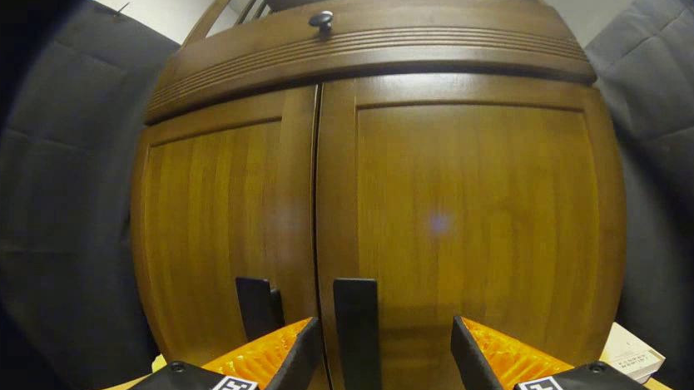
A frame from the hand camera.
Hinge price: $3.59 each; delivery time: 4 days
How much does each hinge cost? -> $3.59
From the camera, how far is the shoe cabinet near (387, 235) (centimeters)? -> 19.3 cm
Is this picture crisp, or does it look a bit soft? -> A bit soft
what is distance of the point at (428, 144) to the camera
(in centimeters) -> 19.5 cm
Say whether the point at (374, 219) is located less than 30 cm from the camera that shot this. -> Yes
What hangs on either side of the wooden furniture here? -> Dark, creased fabric hangs on both sides of it.
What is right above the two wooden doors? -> A wooden drawer front with a dark knob is above the doors.
